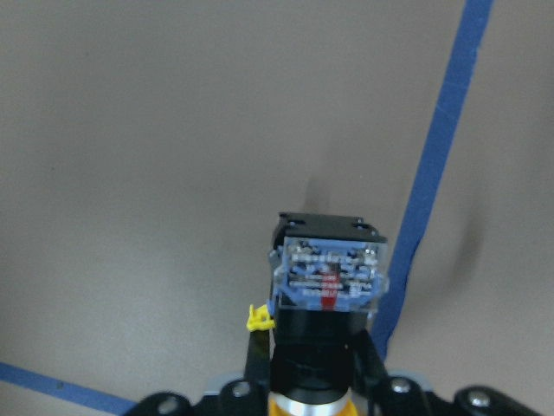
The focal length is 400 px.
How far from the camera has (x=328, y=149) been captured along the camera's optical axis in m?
0.157

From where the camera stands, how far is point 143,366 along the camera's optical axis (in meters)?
0.182

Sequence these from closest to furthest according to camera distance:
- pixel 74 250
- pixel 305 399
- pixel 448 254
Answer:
pixel 305 399 → pixel 448 254 → pixel 74 250

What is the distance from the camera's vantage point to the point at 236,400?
10.8cm

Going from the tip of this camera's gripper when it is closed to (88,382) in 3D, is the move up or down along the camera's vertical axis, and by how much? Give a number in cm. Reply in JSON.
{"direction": "down", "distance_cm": 2.3}

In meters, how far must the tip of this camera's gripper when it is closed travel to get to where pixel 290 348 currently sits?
0.027

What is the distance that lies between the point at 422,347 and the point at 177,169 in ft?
0.407

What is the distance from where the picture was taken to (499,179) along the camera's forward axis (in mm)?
150

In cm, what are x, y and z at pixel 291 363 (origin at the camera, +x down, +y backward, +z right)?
(5.2, -13.5, 0.4)

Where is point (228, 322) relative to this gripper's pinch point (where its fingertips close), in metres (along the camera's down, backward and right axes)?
(-0.009, -0.013, -0.034)

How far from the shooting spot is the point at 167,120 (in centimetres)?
16.3

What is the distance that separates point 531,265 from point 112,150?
0.174m

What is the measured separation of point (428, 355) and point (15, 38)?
0.215 meters

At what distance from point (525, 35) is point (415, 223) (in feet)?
0.253

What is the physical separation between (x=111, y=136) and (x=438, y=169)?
0.132 meters

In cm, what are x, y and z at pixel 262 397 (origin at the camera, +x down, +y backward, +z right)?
(5.3, -11.4, -0.4)

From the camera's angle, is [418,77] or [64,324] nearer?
[418,77]

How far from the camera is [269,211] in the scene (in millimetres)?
164

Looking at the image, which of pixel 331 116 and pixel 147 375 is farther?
pixel 147 375

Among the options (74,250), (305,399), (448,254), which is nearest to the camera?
(305,399)

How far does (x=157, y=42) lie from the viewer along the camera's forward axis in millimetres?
159

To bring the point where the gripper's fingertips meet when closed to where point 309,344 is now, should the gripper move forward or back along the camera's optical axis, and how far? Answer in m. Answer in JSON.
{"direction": "back", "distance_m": 0.025}

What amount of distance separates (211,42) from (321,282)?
0.330 feet

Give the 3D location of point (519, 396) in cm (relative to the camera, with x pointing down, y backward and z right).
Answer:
(7.6, -16.2, 9.8)

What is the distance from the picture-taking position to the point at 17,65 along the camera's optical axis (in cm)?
16.8

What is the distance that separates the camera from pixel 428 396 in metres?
0.113
